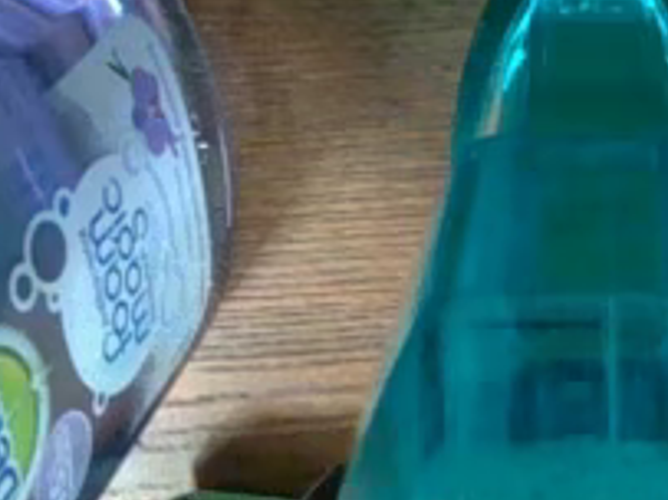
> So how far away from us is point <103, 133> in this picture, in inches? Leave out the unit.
6.1
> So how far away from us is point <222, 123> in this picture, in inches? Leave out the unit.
7.9
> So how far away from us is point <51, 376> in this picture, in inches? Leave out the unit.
5.5
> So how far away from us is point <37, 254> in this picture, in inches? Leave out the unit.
5.4
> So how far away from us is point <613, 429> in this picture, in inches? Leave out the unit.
2.5
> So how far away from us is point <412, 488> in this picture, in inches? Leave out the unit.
2.6
